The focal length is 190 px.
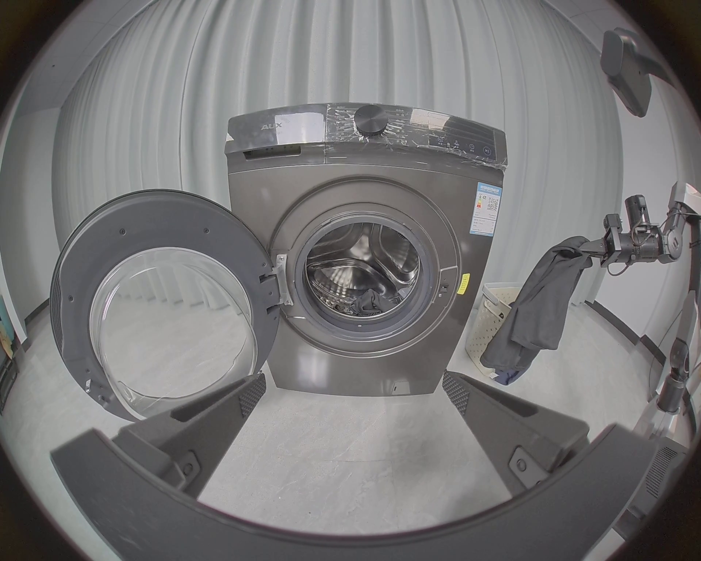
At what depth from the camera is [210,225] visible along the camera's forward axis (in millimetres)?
256

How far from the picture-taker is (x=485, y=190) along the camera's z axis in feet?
1.052

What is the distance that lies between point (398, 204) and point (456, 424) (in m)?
0.728

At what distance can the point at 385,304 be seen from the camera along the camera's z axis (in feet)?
2.036

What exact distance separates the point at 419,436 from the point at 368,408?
201 mm

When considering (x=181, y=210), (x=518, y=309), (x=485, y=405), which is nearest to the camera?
(x=485, y=405)

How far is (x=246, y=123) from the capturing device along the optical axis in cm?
28.1

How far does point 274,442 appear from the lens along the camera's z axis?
0.458 m

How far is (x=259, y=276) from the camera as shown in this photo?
0.363 metres

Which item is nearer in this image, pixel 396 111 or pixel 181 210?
pixel 181 210

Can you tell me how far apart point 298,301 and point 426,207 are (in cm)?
36.2

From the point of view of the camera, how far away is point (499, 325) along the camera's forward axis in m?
0.602

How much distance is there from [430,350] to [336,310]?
0.308 metres

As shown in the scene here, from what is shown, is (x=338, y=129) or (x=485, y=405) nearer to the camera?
(x=485, y=405)

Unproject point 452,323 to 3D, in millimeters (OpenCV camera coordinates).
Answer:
(277, 118, 467)

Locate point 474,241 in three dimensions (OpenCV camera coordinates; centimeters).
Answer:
(27.6, -8.4, 37.0)

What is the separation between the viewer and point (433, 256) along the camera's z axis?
400mm

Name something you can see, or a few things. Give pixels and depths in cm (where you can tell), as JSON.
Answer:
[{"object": "drum", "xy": [361, 267], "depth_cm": 72.3}, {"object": "open door", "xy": [161, 292]}]
